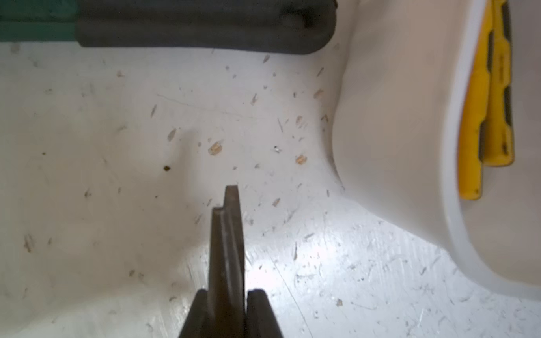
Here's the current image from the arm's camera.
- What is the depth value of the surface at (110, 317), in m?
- In camera coordinates, the surface at (110, 317) has a depth of 0.106m.
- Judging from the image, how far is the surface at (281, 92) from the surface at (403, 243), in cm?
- The distance of the surface at (281, 92) from the surface at (403, 243) is about 11.6cm.
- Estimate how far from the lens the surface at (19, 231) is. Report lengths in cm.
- From the lens, the surface at (19, 231) is about 8.7cm away.
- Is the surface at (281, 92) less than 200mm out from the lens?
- yes
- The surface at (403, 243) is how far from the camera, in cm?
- Relative to the camera, the surface at (403, 243) sits at a depth of 17.7cm.
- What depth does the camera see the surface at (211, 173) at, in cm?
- From the viewpoint of this photo, the surface at (211, 173) is 11.7cm away.
